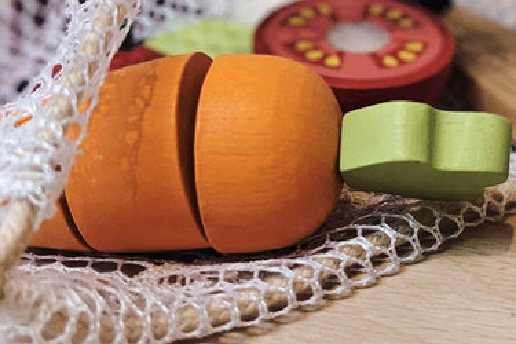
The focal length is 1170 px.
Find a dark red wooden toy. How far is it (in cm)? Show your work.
Pixel: (363, 46)
Edges: (259, 25), (450, 65)
Span in pixels = √((450 − 259)² + (65 − 25)²) = 195 px
True span ≈ 4.6 cm
Depth = focal length × true span / span in pixels = 1170 × 4.6 / 195 = 27.6 cm
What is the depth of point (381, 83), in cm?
25.4
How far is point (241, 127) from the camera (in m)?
0.211
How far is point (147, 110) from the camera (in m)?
0.215
